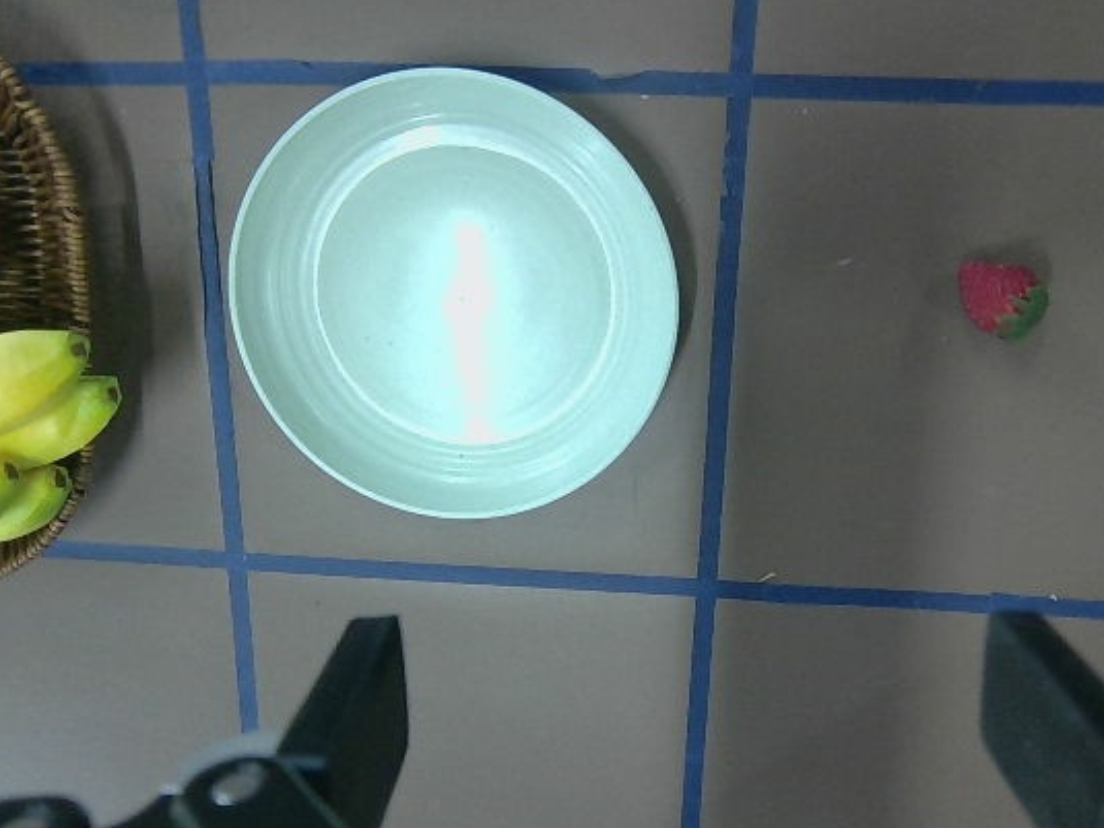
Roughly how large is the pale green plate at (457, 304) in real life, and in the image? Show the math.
Real size ≈ 19.7 cm
Edge pixels: (452, 69), (452, 517)
Size in the image = 517 - 69 = 448 px
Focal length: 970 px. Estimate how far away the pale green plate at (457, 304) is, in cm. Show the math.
Depth = focal length × real size / size in the image = 970 × 19.7 / 448 = 42.7 cm
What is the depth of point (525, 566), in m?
0.480
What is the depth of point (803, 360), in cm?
44.0
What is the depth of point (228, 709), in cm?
51.6
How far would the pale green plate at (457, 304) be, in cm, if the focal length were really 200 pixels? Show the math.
Depth = focal length × real size / size in the image = 200 × 19.7 / 448 = 8.8 cm
